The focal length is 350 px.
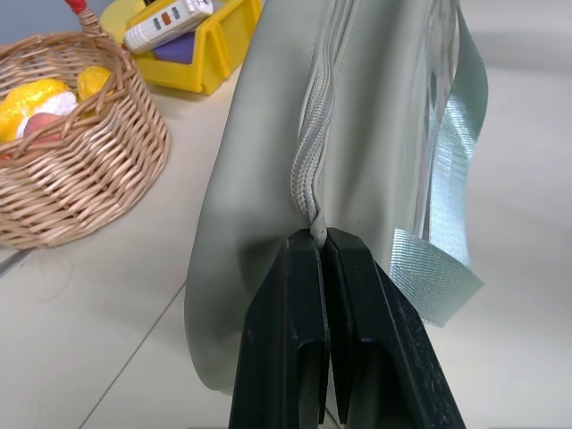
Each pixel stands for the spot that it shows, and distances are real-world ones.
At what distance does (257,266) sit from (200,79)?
0.335 m

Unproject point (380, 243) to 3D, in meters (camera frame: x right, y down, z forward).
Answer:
(0.028, 0.008, 0.103)

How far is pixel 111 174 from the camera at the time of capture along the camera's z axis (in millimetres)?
286

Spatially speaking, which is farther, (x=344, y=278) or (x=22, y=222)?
(x=22, y=222)

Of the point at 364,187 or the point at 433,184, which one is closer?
the point at 364,187

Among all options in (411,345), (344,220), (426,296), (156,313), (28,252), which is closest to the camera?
(411,345)

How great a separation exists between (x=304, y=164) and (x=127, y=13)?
54.0 centimetres

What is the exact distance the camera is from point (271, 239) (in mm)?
100

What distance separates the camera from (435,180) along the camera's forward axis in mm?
180

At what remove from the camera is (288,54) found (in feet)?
0.385

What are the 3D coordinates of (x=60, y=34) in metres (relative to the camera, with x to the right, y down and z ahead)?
(-0.214, -0.174, 0.333)

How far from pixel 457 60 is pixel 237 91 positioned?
130 millimetres

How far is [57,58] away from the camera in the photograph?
1.161ft

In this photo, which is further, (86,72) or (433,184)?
(86,72)

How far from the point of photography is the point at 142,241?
296mm

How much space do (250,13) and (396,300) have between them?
17.66 inches

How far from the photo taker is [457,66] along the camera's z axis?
184mm

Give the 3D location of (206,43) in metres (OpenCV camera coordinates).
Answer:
(-0.084, -0.187, 0.380)

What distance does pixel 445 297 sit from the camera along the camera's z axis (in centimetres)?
13.5

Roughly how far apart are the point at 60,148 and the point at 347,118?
0.225 m

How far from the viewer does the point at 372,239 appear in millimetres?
103

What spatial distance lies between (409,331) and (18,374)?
28.6cm

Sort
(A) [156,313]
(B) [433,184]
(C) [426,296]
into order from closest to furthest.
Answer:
(C) [426,296], (B) [433,184], (A) [156,313]
